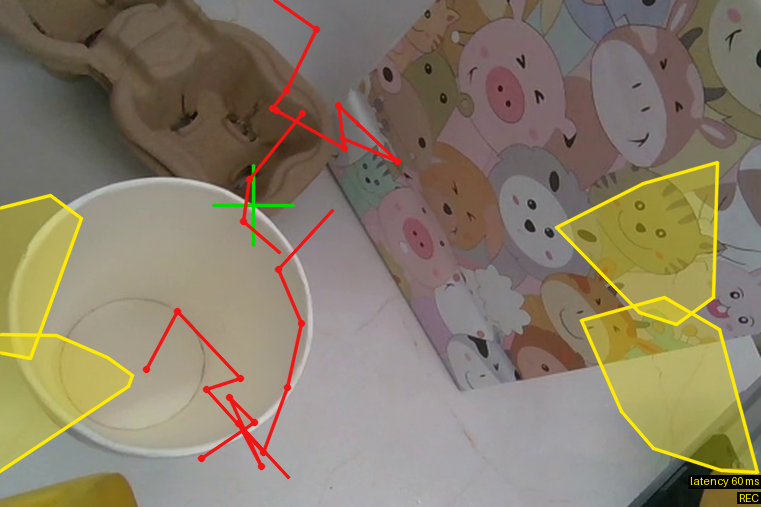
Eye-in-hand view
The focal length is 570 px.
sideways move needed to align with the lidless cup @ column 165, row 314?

11.9cm left, more or less.

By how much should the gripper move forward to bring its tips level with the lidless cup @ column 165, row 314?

16.7cm along the approach axis.

